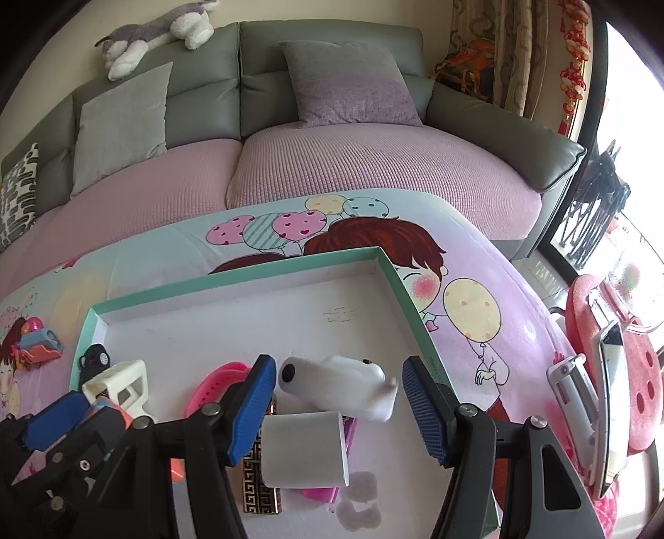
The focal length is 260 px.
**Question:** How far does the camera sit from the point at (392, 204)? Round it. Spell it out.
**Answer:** thirty-two centimetres

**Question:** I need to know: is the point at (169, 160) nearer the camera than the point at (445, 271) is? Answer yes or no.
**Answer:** no

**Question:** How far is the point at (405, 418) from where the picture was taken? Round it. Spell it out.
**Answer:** fifteen centimetres

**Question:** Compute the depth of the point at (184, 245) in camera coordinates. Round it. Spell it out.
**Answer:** twenty-seven centimetres

